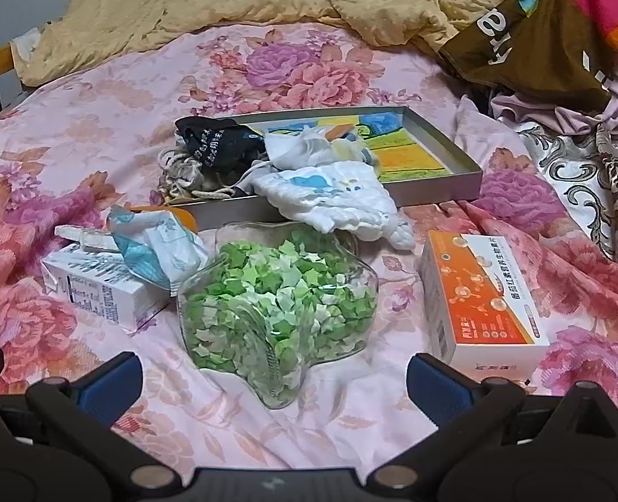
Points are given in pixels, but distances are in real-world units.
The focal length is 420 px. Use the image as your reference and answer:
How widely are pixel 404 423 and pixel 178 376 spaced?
15.5cm

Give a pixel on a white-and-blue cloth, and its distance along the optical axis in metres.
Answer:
(337, 203), 0.337 metres

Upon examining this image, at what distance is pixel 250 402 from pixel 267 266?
0.341 feet

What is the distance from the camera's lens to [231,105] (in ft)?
2.19

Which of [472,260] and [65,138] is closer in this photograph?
[472,260]

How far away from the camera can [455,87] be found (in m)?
0.69

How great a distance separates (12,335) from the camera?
0.25 m

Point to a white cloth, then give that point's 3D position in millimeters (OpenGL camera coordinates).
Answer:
(309,147), at (1, 101, -398)

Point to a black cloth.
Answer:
(216, 144)

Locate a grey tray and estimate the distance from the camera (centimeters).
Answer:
[448,189], 44.8 centimeters

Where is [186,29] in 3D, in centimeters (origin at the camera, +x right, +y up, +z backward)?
(-24.6, 46.3, -75.0)

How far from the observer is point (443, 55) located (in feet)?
2.15

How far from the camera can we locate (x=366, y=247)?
0.38 meters

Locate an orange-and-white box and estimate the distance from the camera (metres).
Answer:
(476, 301), 0.288 metres

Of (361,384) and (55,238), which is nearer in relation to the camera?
(361,384)

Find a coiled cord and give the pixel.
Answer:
[183, 176]

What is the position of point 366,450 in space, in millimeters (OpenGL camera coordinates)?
(37, -122, -234)

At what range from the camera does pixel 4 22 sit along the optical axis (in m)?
1.07

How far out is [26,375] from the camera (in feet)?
0.73

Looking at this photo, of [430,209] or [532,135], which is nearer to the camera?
[430,209]

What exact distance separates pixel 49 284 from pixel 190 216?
0.15m

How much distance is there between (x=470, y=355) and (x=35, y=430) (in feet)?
0.84

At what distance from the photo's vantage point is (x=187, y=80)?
2.164ft
